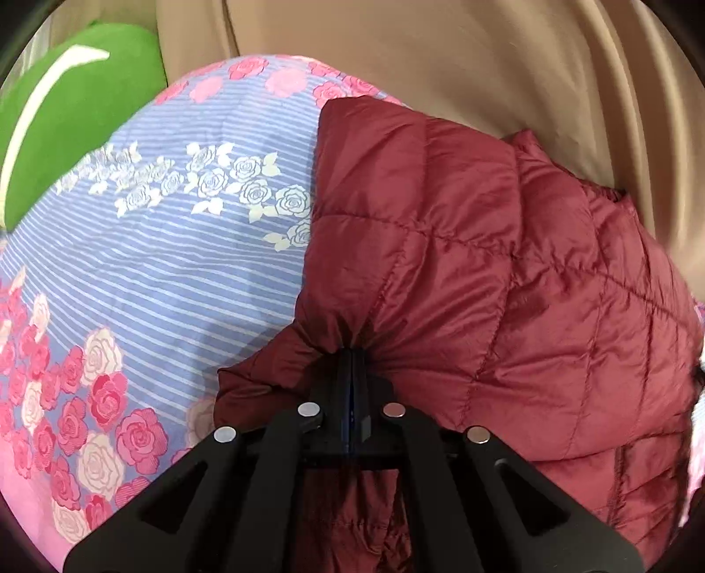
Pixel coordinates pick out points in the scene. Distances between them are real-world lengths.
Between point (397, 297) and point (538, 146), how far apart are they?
227 millimetres

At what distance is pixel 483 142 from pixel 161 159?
8.79 inches

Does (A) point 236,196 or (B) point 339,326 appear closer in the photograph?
(B) point 339,326

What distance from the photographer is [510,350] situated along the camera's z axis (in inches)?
4.25

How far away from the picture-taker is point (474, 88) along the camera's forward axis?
0.17 meters

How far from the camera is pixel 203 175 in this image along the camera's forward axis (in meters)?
0.15

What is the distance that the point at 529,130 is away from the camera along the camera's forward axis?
18.7 cm

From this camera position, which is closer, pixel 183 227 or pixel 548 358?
pixel 548 358

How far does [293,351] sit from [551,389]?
5.00 inches

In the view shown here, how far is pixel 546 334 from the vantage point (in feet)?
0.35

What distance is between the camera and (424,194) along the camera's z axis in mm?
127

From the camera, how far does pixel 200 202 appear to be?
0.14 m

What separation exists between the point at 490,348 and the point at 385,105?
153 mm

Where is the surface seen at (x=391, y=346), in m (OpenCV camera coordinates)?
(0.017, 0.024, 0.113)

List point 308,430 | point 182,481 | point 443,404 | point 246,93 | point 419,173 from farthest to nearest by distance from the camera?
1. point 246,93
2. point 419,173
3. point 443,404
4. point 308,430
5. point 182,481

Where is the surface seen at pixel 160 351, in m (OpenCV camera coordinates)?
(-0.094, 0.030, 0.107)

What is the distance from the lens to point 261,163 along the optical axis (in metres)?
0.16
